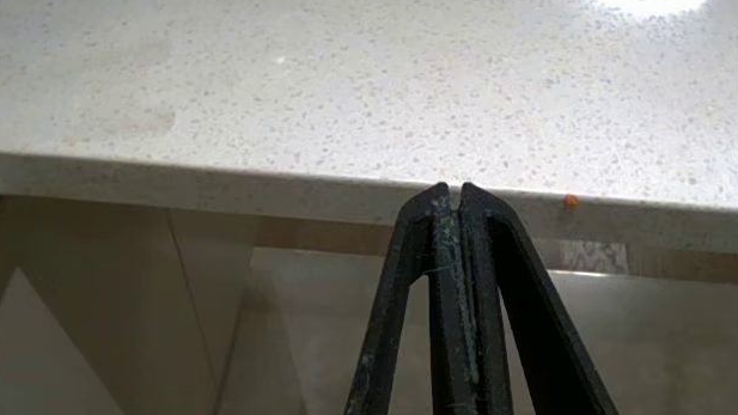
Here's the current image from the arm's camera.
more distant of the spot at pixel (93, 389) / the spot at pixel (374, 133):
spot at pixel (93, 389)
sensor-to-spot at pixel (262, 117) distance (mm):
479
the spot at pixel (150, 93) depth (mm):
491
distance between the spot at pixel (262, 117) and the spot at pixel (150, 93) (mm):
74
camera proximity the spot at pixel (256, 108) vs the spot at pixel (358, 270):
spot at pixel (256, 108)
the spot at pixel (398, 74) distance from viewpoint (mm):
509
